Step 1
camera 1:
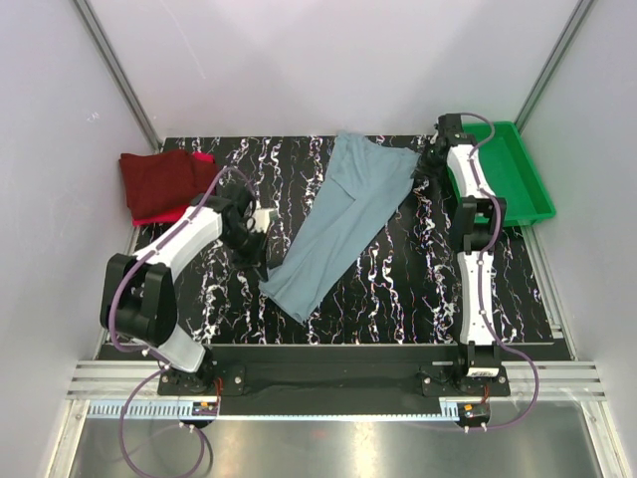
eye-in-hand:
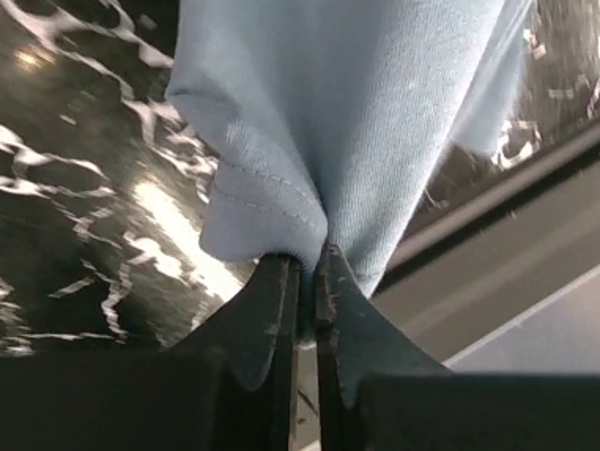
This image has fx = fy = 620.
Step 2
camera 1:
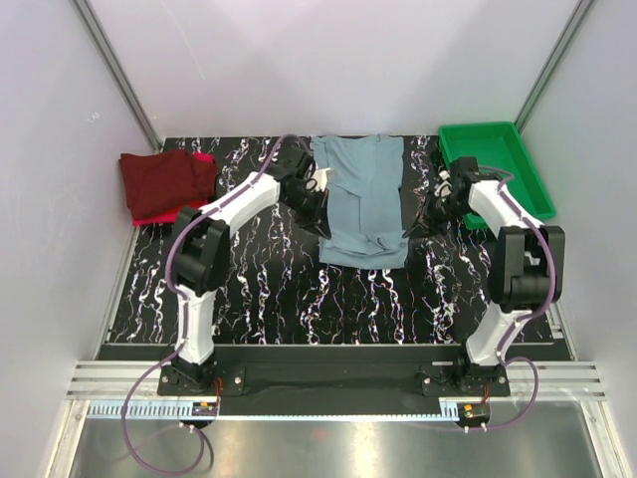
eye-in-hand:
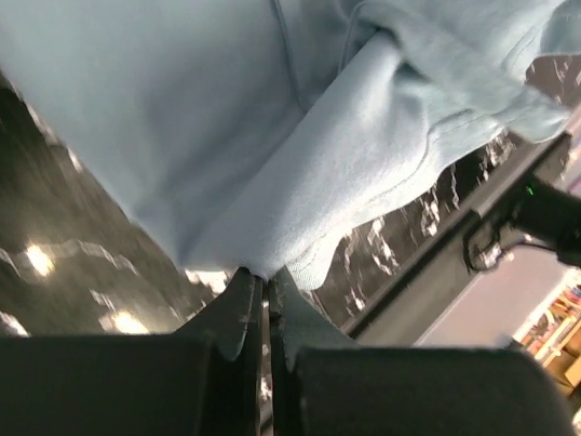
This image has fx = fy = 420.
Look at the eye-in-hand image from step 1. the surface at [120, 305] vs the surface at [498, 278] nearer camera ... the surface at [120, 305]
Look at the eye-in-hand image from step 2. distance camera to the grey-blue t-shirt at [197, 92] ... 8 in
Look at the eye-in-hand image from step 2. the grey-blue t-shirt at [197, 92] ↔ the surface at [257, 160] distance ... 2 in
